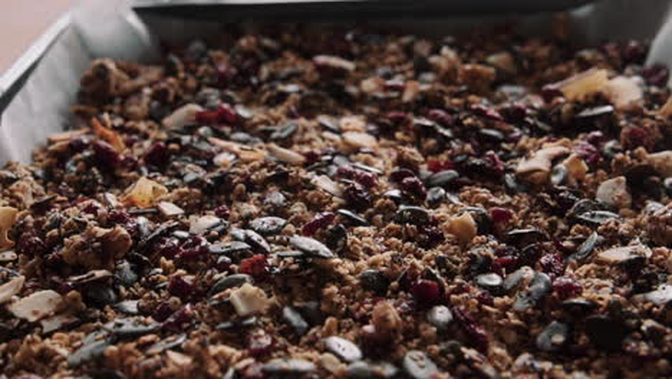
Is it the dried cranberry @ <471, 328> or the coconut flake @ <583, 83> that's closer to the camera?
The dried cranberry is in front.
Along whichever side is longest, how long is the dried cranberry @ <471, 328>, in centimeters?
close to 1.6 centimeters
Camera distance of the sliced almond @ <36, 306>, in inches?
The sliced almond @ <36, 306> sits about 16.6 inches away.
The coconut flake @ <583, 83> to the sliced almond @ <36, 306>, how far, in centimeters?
Close to 23.5 centimeters.
